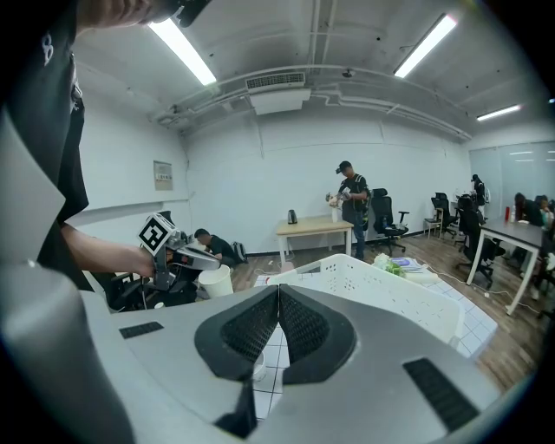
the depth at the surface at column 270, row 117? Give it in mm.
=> 2253 mm
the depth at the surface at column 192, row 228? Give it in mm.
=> 2714 mm
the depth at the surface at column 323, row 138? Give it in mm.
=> 2257 mm
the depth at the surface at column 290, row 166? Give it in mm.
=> 2405 mm
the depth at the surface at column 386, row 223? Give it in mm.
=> 2102 mm
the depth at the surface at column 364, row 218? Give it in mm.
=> 1829 mm
